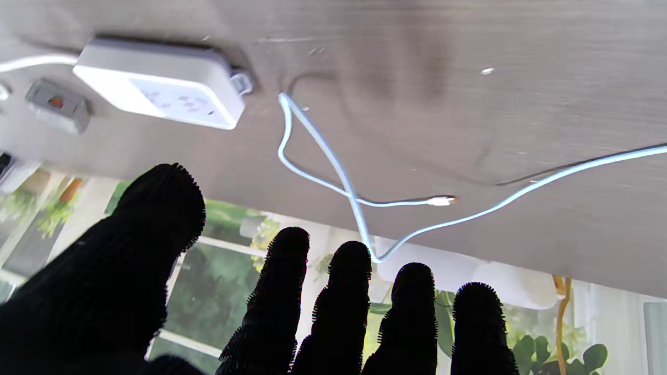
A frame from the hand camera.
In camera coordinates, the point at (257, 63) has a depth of 0.197 m.
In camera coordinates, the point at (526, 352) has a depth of 0.466 m.
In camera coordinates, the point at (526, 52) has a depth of 0.141 m.
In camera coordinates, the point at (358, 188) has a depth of 0.363 m.
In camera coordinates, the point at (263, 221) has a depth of 0.631 m.
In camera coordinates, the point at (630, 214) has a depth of 0.248 m.
